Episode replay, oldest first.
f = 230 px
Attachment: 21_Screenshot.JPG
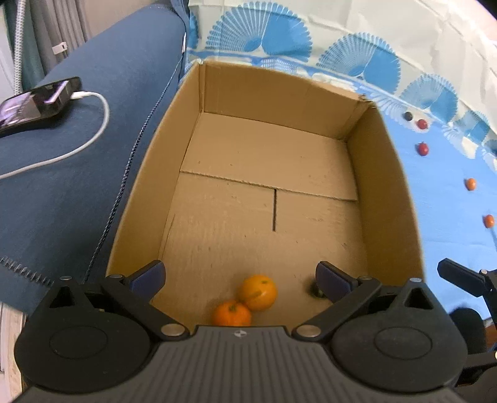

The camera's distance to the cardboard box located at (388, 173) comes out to 0.258 m.
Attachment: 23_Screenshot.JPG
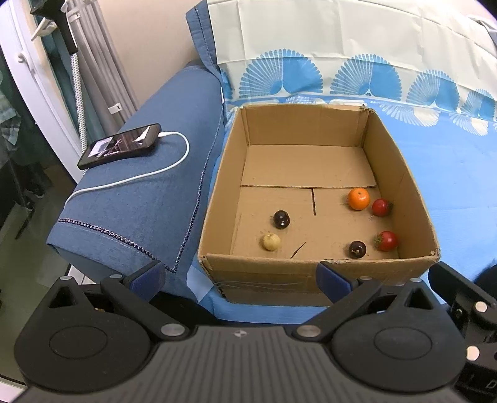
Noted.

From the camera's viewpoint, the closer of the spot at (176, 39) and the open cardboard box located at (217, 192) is the open cardboard box located at (217, 192).
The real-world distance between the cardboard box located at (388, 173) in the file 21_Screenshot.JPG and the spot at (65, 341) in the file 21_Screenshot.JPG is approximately 0.335 m.
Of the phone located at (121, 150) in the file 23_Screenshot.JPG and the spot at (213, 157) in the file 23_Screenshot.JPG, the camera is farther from the spot at (213, 157) in the file 23_Screenshot.JPG.
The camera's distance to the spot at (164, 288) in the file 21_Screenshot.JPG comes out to 0.236 m.
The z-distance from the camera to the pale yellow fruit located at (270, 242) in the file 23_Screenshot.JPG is 0.333 m.
